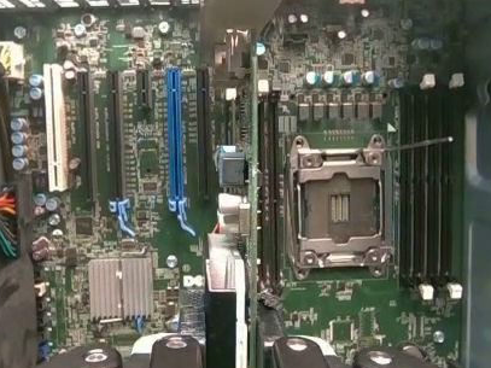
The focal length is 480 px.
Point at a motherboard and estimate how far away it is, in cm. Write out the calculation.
Position in the image: (135, 146)
Edges: (15, 168), (461, 168)
Size in pixels = 461 - 15 = 446 px
True size ≈ 31.6 cm
Depth = focal length × true size / size in pixels = 480 × 31.6 / 446 = 34.0 cm
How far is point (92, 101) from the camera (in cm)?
33.0
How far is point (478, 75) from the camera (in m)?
0.32
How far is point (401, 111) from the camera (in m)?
0.34
